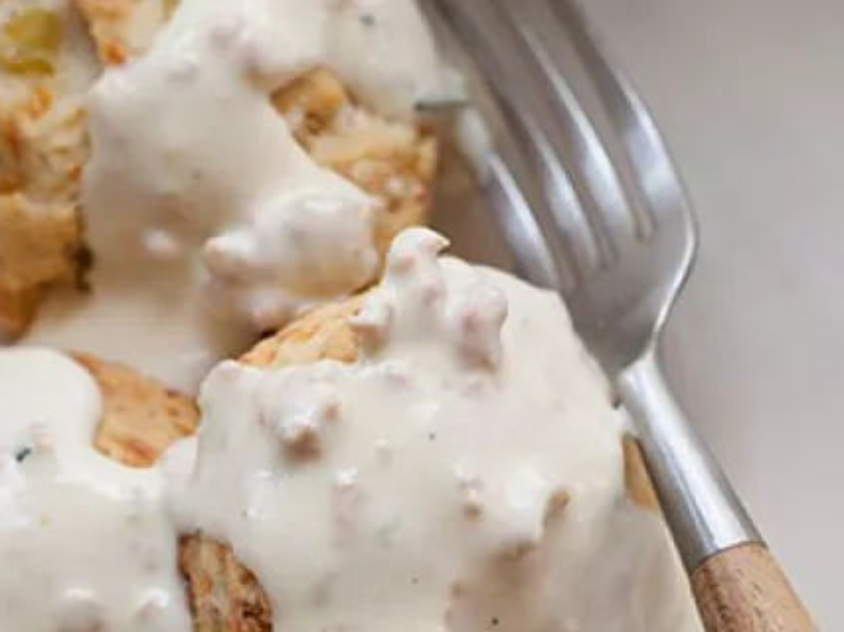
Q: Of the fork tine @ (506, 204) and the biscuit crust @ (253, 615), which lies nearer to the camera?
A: biscuit crust
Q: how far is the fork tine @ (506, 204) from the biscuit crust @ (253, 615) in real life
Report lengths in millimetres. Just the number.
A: 102
